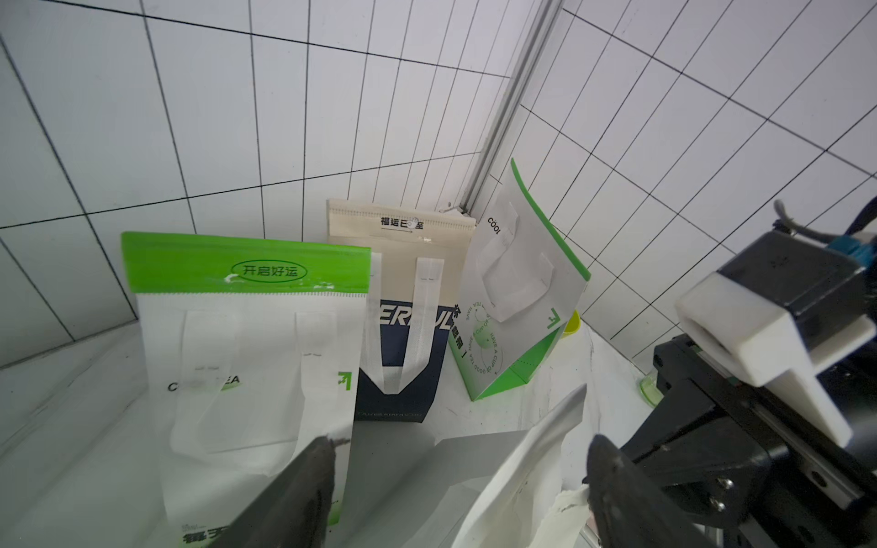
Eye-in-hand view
In this wrist-cam shot, is the white bag at x=254, y=309 right of the fingers?
1: Yes 2: No
2
